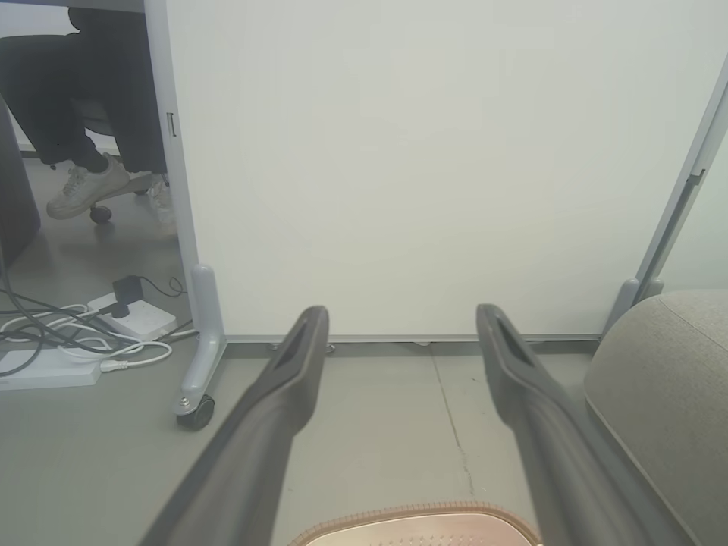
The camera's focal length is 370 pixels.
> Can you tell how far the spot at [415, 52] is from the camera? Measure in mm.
Its depth is about 563 millimeters.
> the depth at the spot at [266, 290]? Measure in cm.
Roughly 76.1 centimeters.
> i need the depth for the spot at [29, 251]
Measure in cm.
It's 130.3 centimeters away.
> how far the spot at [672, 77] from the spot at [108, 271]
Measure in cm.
That's roughly 153.1 centimeters.
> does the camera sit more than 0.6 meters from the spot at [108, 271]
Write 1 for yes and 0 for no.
1
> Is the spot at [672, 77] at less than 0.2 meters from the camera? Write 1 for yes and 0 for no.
0
